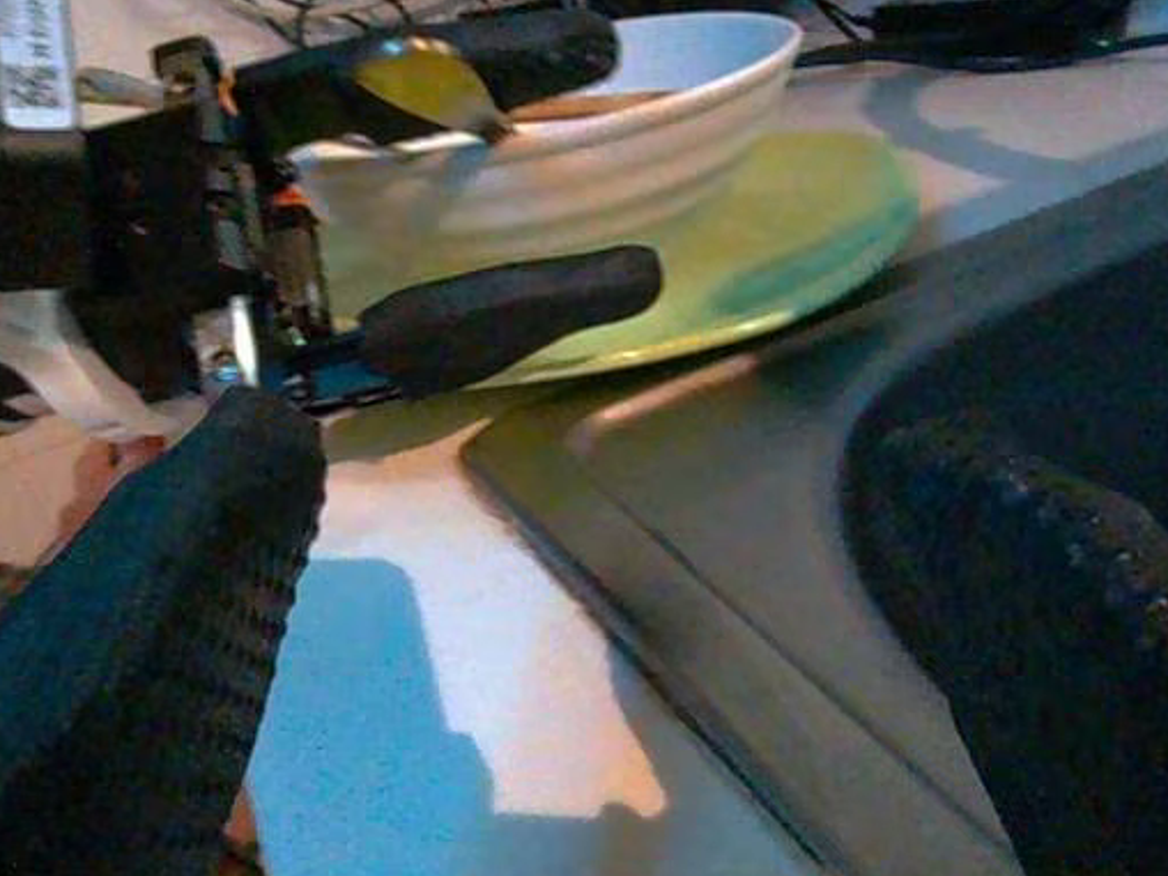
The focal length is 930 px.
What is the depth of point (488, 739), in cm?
15.1
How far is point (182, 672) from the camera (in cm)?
6.6
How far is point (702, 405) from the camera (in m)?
0.23
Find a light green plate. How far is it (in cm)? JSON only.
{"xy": [817, 208], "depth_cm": 31.1}
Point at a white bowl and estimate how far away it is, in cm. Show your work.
Position in the image: (566, 185)
Endpoints: (362, 236), (792, 62)
Size in pixels = √((792 - 362)² + (236 - 62)²) = 464 px
True size ≈ 11.5 cm
Distance = focal length · true size / size in pixels = 930 · 11.5 / 464 = 23.0 cm
